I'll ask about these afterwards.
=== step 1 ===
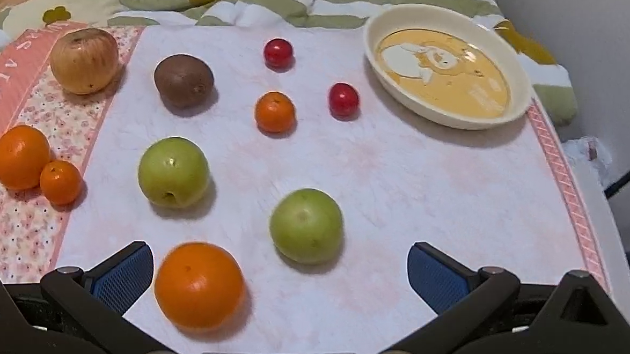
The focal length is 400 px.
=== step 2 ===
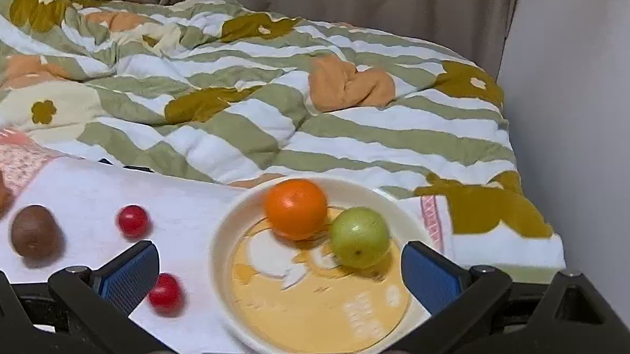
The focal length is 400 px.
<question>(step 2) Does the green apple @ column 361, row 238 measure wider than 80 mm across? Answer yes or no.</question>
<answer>No.</answer>
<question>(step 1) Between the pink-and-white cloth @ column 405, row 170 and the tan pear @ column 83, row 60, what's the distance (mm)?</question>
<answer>~313 mm</answer>
